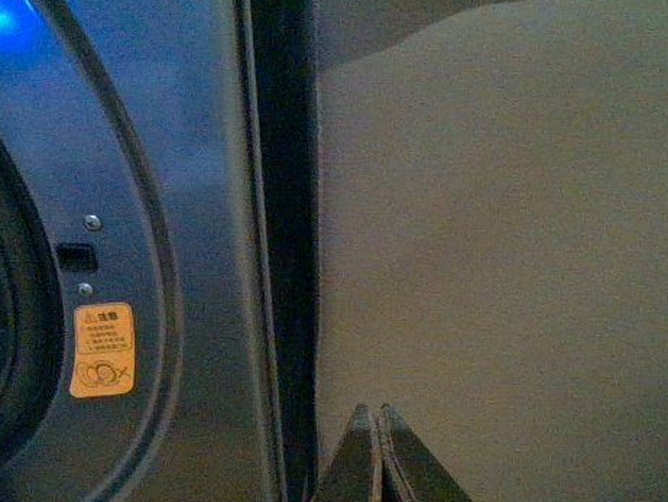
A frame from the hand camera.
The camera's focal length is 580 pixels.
How far would I have to move to get from point (237, 316) to the plain grey panel at (528, 252) in a straight line? Measure in millimeters.
151 millimetres.
So how far away from us is the plain grey panel at (528, 252) in this picture? Measure in millimeters.
297 millimetres.
Looking at this photo, what's the depth of point (649, 151)? Measure in millimeters.
273 millimetres.
how much further is point (644, 337) than point (486, 36) from the cam
Measure in millimeters.
81 millimetres.
How distant is point (336, 200) from point (486, 36)? Measure in millimeters.
95 millimetres.
Let me check the distance from point (273, 345) to point (476, 70). Measure in millimeters.
169 millimetres.
the depth at point (336, 200)? Measure in millimeters.
279 millimetres.
how far between point (649, 151) and point (644, 337)
Measure in millimeters.
113 millimetres.
